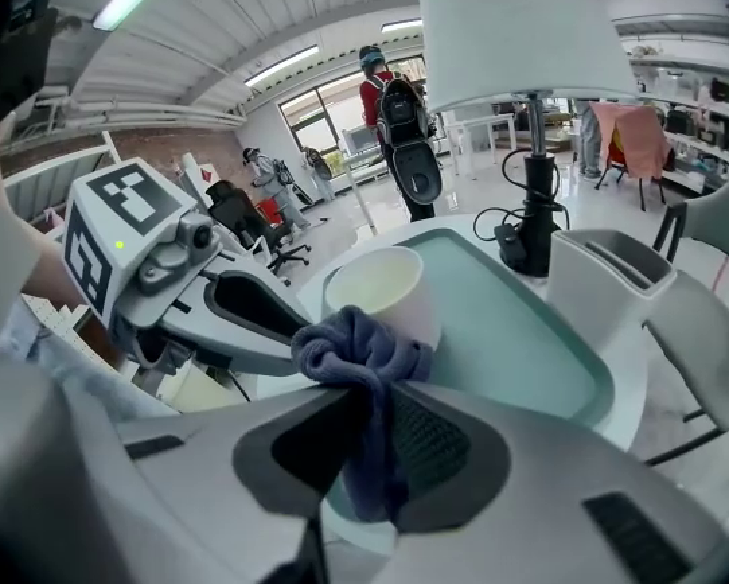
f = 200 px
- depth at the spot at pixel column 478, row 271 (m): 0.25
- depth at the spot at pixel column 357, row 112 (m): 3.30
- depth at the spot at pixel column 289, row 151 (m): 3.69
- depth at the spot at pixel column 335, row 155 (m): 3.75
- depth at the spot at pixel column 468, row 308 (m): 0.21
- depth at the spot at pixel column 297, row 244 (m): 2.77
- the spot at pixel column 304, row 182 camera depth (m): 4.07
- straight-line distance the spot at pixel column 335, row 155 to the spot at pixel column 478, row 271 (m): 4.58
